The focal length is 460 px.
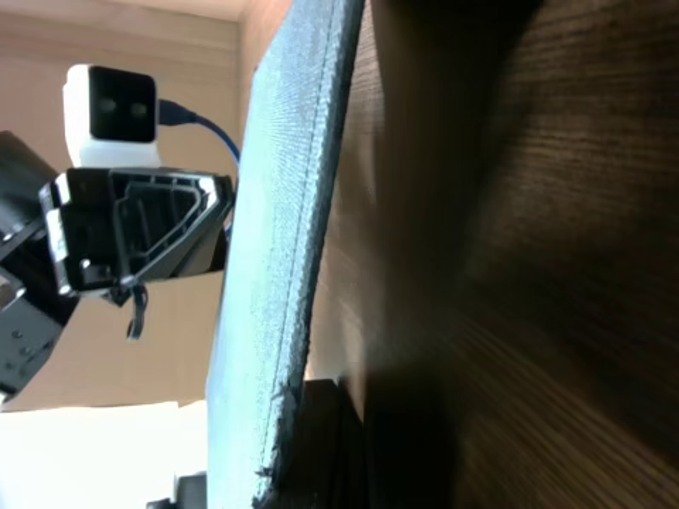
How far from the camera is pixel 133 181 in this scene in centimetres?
24.4

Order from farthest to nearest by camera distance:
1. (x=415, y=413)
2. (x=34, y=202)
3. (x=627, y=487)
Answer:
1. (x=34, y=202)
2. (x=415, y=413)
3. (x=627, y=487)

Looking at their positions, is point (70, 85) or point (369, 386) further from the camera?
point (70, 85)

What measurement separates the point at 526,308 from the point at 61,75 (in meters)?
0.899

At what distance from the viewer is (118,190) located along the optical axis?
247 millimetres

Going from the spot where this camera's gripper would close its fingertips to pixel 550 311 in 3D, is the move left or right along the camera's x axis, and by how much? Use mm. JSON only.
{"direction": "right", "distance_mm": 51}

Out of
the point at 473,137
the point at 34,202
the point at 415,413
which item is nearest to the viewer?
the point at 473,137

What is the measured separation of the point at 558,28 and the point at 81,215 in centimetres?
23.9

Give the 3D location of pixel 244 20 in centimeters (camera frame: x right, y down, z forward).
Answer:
(-14.8, -36.5, 71.8)

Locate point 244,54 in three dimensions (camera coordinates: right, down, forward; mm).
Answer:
(-151, -319, 734)

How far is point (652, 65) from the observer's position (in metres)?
0.087

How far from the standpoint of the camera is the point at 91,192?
0.248 meters

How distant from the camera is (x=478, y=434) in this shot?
148mm

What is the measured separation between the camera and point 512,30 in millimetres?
126

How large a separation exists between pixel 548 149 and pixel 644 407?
64 mm

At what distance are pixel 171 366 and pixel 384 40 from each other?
0.799 meters

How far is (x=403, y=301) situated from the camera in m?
0.198

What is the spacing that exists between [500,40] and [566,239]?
0.063 m

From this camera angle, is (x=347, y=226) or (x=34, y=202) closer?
(x=347, y=226)

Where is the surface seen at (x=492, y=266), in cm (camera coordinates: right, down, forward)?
(4.7, 0.4, 13.8)

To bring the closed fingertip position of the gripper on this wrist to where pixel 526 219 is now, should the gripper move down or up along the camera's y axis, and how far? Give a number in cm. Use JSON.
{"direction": "up", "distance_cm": 4.4}

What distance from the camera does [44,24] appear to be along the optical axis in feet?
2.519

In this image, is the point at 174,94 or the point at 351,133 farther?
the point at 174,94

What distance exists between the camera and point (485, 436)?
14.4 centimetres

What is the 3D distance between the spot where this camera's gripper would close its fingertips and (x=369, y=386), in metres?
0.147

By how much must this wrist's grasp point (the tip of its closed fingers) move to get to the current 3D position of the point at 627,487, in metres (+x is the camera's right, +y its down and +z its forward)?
(0.059, 0.016, 0.002)

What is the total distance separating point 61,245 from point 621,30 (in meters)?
0.262
